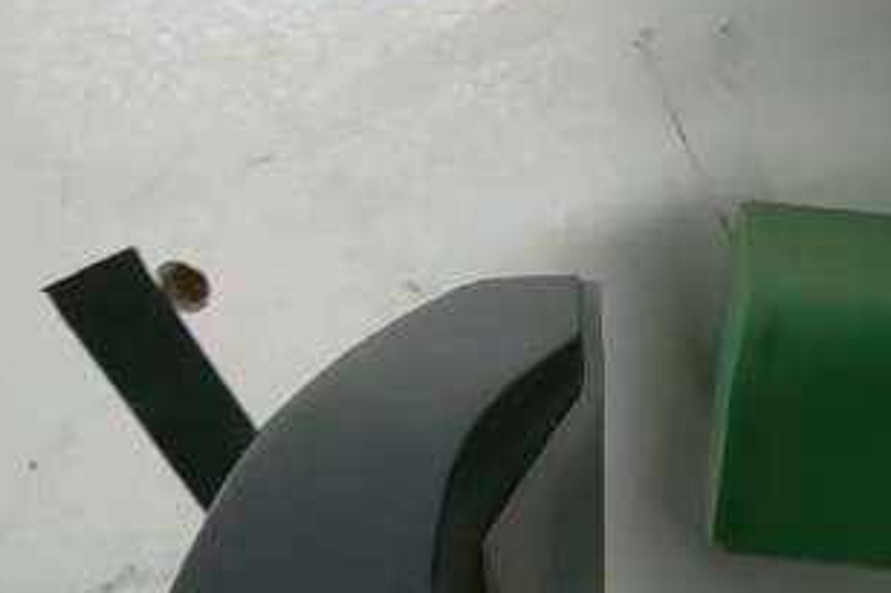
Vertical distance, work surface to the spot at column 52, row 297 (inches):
0.0
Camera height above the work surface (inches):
7.0
